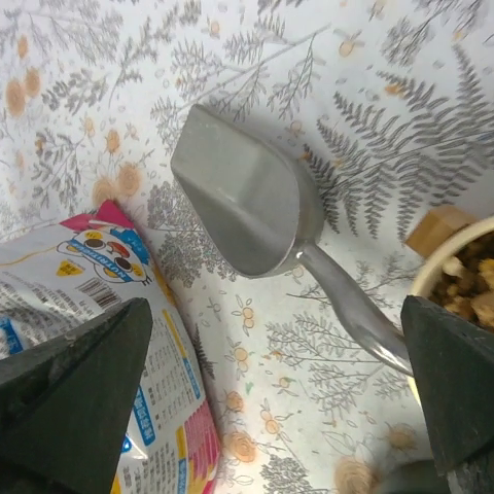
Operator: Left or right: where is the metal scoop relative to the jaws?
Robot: left
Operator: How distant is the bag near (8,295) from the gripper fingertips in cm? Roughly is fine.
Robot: 19 cm
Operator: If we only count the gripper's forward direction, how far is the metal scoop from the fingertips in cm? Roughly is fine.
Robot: 13 cm
